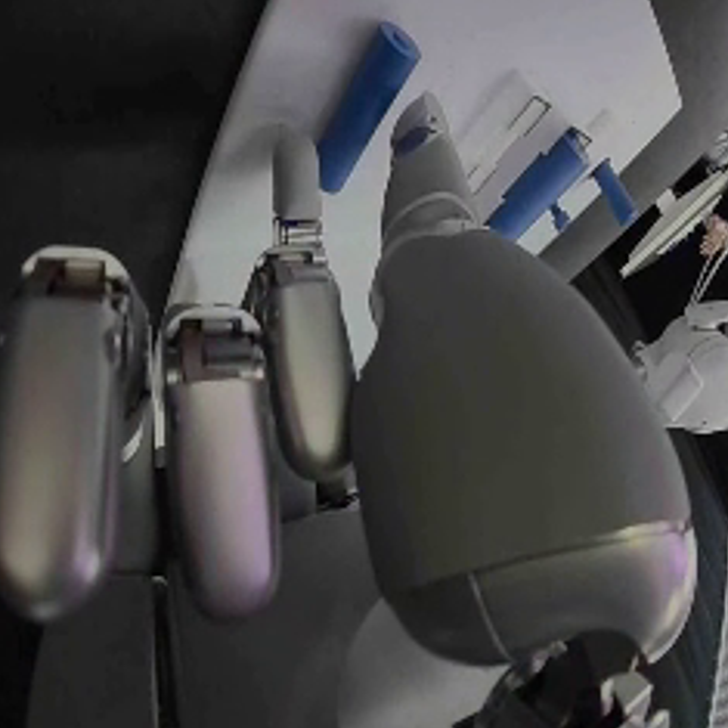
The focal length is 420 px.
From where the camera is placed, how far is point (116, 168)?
10.6 cm

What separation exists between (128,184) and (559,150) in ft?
0.60

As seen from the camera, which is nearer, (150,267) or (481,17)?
(481,17)

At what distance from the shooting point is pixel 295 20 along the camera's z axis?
0.293 ft

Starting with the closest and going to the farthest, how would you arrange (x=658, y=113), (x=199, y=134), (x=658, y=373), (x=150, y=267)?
1. (x=199, y=134)
2. (x=150, y=267)
3. (x=658, y=113)
4. (x=658, y=373)

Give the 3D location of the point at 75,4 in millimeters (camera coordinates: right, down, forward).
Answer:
(-66, -60, 64)

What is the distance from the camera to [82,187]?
0.10 metres

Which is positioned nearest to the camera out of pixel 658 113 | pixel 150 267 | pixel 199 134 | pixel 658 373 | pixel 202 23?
pixel 202 23

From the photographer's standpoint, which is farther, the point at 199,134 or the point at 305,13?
the point at 199,134

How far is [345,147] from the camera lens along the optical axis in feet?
0.41

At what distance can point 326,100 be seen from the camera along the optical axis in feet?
0.39

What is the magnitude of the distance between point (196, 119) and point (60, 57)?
0.139 feet

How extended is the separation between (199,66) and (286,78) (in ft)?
0.08

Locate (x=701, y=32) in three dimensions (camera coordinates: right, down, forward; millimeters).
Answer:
(248, -179, 197)

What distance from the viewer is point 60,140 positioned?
8.9 centimetres

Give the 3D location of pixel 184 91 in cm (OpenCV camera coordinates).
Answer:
(-5.0, -5.8, 9.7)

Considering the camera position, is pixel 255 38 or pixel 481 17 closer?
pixel 255 38

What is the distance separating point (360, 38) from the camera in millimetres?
104

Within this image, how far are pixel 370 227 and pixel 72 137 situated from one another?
0.443 ft

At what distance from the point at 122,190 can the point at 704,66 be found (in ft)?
1.41

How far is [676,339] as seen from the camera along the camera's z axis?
363mm

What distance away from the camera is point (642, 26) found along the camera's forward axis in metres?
0.16

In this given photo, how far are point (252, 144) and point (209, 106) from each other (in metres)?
0.02
